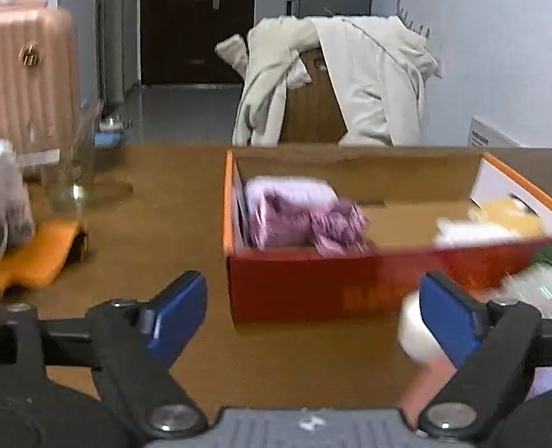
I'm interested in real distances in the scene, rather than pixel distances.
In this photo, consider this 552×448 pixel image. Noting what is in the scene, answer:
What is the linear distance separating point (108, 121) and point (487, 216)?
122.20 inches

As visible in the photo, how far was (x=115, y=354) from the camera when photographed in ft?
0.278

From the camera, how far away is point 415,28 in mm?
2207

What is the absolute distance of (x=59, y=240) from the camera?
0.443m

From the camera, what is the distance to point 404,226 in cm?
53.7

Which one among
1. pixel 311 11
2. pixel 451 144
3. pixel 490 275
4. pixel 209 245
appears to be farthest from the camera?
pixel 311 11

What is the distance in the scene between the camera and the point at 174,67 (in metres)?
4.652

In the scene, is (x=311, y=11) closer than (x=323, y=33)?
No

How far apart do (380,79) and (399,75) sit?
53 mm

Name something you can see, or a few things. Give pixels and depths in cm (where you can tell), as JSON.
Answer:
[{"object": "coat", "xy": [370, 83], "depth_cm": 124.4}, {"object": "folded lilac towel", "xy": [282, 193]}, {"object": "orange box", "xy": [380, 285], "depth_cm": 37.0}, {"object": "pink satin cloth", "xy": [336, 228], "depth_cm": 46.2}]

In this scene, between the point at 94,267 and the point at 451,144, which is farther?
the point at 451,144

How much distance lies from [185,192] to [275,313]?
0.946ft

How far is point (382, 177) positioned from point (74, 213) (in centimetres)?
38.2

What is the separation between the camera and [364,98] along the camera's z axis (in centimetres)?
124.8

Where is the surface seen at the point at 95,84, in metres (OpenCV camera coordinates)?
(-1.417, -1.043, 3.385)

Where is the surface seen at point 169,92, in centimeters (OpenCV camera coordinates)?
(-107.8, -129.4, 455.2)

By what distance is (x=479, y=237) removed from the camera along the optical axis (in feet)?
1.356

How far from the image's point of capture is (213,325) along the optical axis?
1.250ft
